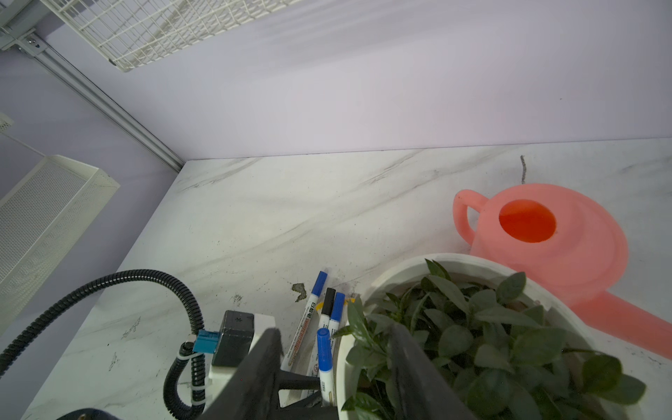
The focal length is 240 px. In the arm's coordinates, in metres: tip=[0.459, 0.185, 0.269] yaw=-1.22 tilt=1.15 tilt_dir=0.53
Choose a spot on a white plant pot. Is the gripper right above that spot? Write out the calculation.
White plant pot: pixel (467, 268)
Spot straight below the gripper: (368, 356)
Offset right in the image ≈ 0.075 m
Offset up in the image ≈ 0.054 m
Image right, in the arm's axes = (cos(yaw), sin(yaw)) = (cos(-1.22), sin(-1.22)) = (0.344, -0.939)
Image up, in the arm's axes = (-sin(yaw), cos(yaw)) = (0.939, 0.344)
Move = offset right × image right + offset up × image up = 0.075 × (0.344, -0.939) + 0.054 × (0.939, 0.344) = (0.077, -0.052) m
New position = tip + move = (0.459, 0.185) + (0.077, -0.052) = (0.536, 0.133) m
Distance to move = √(0.077² + (-0.052)²) = 0.093 m
Lined up (within 0.02 m)? 0.093 ≥ 0.02, so no
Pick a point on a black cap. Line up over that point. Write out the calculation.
Black cap: pixel (330, 295)
Spot straight below the gripper: (368, 356)
Offset right in the image ≈ -0.086 m
Offset up in the image ≈ 0.089 m
Image right, in the arm's axes = (cos(yaw), sin(yaw)) = (cos(-1.22), sin(-1.22)) = (0.344, -0.939)
Image up, in the arm's axes = (-sin(yaw), cos(yaw)) = (0.939, 0.344)
Move = offset right × image right + offset up × image up = -0.086 × (0.344, -0.939) + 0.089 × (0.939, 0.344) = (0.054, 0.111) m
New position = tip + move = (0.459, 0.185) + (0.054, 0.111) = (0.513, 0.296) m
Distance to move = √(0.054² + 0.111²) = 0.123 m
Lined up before moving (within 0.02 m)? 0.123 ≥ 0.02, so no
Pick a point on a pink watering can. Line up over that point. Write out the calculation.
Pink watering can: pixel (547, 232)
Spot straight below the gripper: (368, 356)
Offset right in the image ≈ 0.149 m
Offset up in the image ≈ 0.085 m
Image right, in the arm's axes = (cos(yaw), sin(yaw)) = (cos(-1.22), sin(-1.22)) = (0.344, -0.939)
Image up, in the arm's axes = (-sin(yaw), cos(yaw)) = (0.939, 0.344)
Move = offset right × image right + offset up × image up = 0.149 × (0.344, -0.939) + 0.085 × (0.939, 0.344) = (0.131, -0.111) m
New position = tip + move = (0.459, 0.185) + (0.131, -0.111) = (0.590, 0.074) m
Distance to move = √(0.131² + (-0.111)²) = 0.172 m
Lined up before moving (within 0.02 m)? 0.172 ≥ 0.02, so no
